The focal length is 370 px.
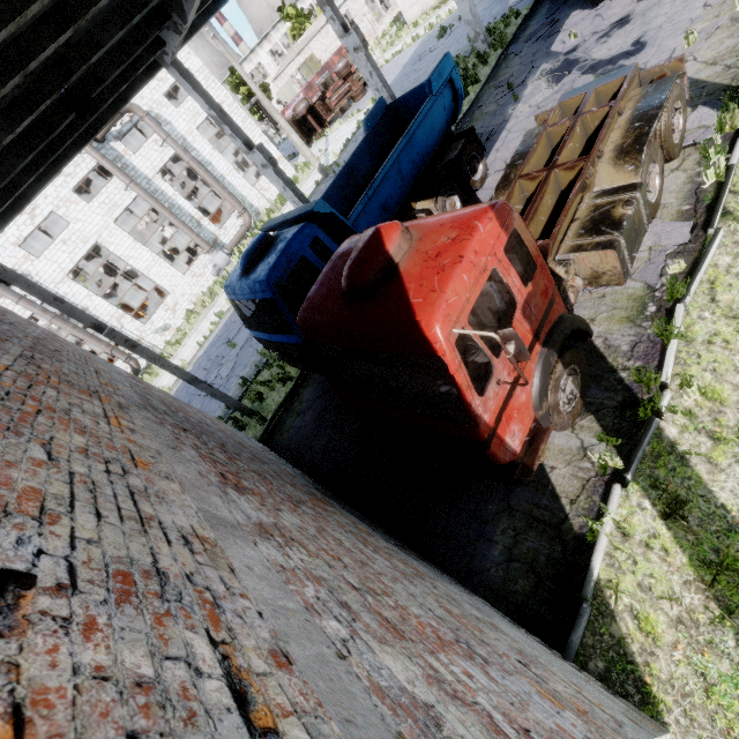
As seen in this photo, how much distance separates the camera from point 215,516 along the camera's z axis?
2.29 metres

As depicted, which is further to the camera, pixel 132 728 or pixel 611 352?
pixel 611 352

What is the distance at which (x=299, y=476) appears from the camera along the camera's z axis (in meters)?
7.93

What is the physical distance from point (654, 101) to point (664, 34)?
5.95m

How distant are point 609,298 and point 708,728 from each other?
5694mm

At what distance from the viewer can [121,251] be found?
24609 mm

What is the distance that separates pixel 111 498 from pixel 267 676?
44.3 inches

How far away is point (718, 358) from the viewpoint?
5.06m

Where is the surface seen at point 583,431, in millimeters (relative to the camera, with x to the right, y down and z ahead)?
(3274, 944, 5648)

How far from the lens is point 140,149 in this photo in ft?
80.5

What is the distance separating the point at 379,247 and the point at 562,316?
2.54m

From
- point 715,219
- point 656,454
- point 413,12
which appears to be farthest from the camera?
point 413,12

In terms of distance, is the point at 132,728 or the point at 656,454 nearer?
the point at 132,728

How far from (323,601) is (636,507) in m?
4.65

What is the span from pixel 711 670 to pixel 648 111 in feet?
26.6

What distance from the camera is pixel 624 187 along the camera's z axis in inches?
229

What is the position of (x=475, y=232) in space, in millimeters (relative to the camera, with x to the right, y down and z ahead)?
(1053, -1364, 3684)

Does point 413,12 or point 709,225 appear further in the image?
point 413,12

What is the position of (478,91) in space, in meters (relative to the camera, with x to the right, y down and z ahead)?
(4.52, -11.50, 15.30)

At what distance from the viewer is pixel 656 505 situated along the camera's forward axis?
4637 millimetres

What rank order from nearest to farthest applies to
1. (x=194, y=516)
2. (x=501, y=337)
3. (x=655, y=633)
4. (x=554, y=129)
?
(x=194, y=516) → (x=501, y=337) → (x=655, y=633) → (x=554, y=129)

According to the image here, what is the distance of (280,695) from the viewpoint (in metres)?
1.07

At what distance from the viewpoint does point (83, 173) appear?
75.2 ft
